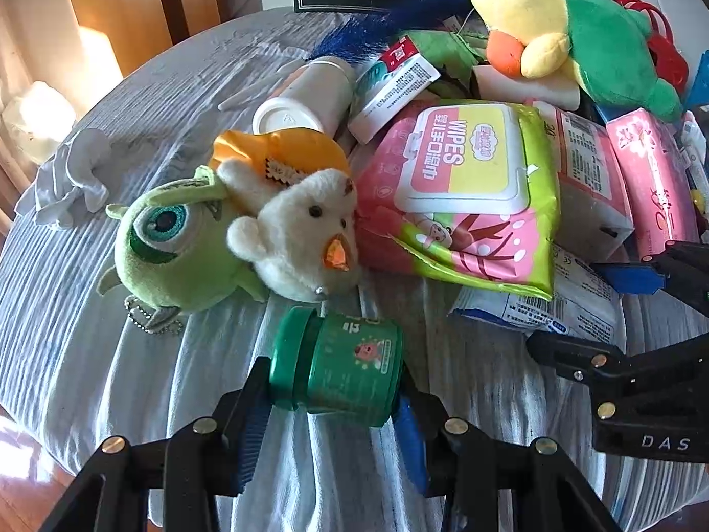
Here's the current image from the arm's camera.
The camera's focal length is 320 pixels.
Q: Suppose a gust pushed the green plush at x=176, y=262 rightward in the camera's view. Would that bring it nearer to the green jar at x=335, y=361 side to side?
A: yes
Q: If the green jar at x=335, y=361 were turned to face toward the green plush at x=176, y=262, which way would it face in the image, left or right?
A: left
